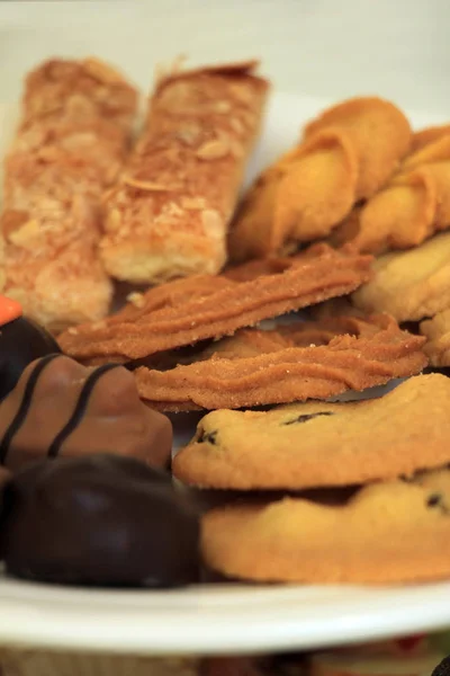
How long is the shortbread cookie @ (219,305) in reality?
Roughly 6.6 cm.

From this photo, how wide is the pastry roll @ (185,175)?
Roughly 2.6 cm.

